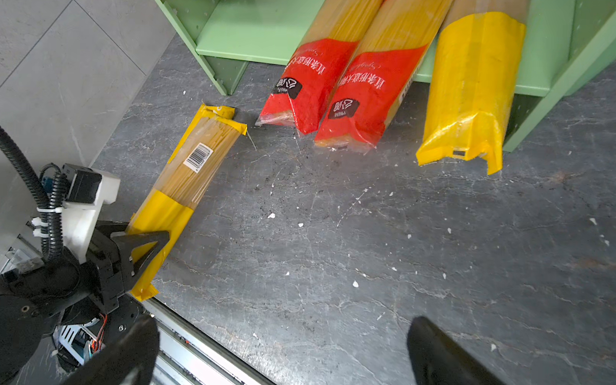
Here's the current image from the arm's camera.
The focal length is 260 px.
Question: checking depth order, the surface at x=8, y=171 or the surface at x=571, y=64 nearer the camera?
Answer: surface at x=571, y=64

Question: The surface at x=508, y=66 is how far from the surface at x=571, y=64? Give it in m. Number only.
Answer: 0.046

Question: What is the Euclidean distance between the surface at x=101, y=165 and the surface at x=467, y=216? Give it in m. Number only.
Answer: 0.723

Question: what depth is the surface at x=101, y=165 at
Give it in m. Number only.
Answer: 0.554

Question: Not the pixel distance, the real one: how far is the surface at x=214, y=381 from the surface at x=209, y=348? Give it in m. Number only.
Answer: 0.039

